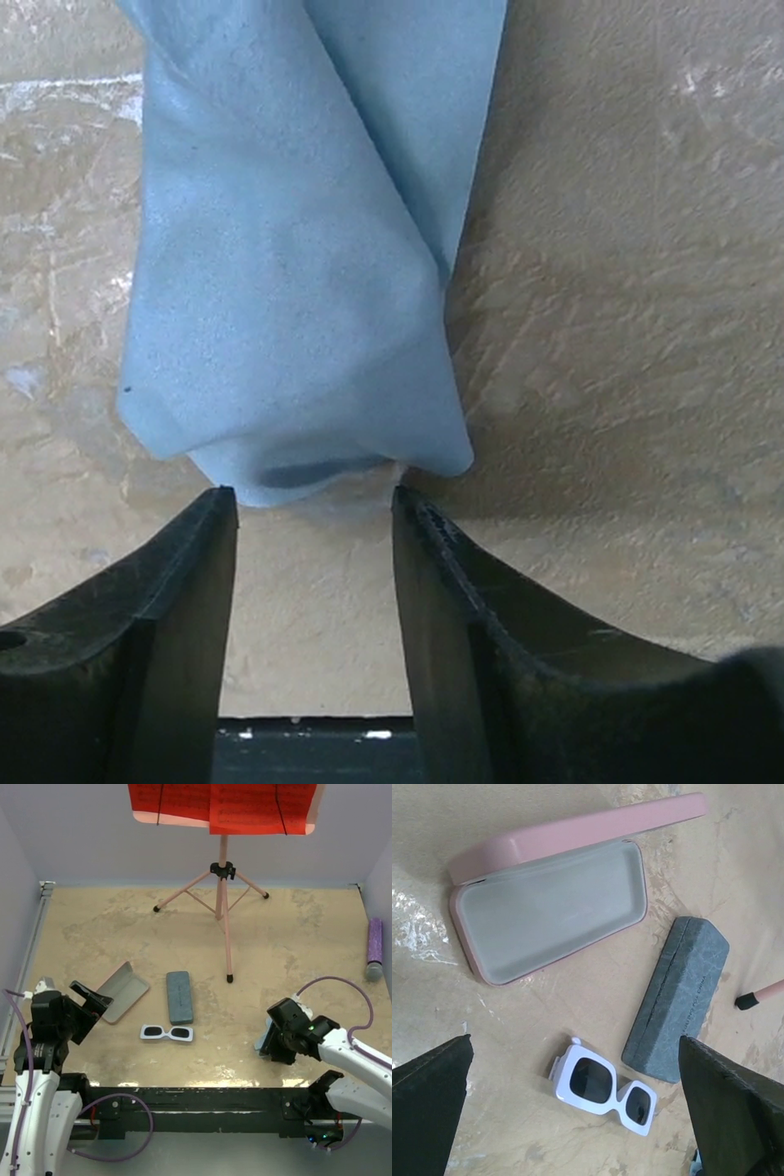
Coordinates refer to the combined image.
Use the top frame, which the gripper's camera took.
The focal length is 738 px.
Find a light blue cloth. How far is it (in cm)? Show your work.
Position in the image: (315, 254)
Endpoints: (138, 252), (456, 254)
Apparent size = √((456 - 138)² + (254 - 252)²) = 318 px
Actual size ≈ 5.0 cm
Distance from the camera = focal length × actual size / apparent size = 738 × 5.0 / 318 = 11.6 cm
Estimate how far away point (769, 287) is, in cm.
10.7
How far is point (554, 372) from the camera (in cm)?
12.4
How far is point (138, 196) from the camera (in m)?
0.123
